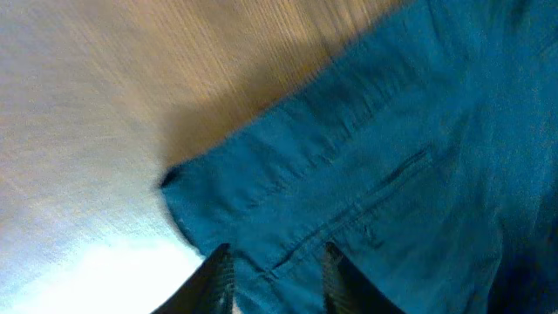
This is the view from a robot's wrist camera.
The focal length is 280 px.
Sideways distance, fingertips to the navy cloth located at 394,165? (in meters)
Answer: 0.082 right
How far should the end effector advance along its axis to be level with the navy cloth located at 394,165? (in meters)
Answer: 0.108
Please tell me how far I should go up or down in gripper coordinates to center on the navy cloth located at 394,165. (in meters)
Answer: 0.022 down
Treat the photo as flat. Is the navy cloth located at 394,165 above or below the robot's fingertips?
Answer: above
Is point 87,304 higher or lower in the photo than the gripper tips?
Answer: lower
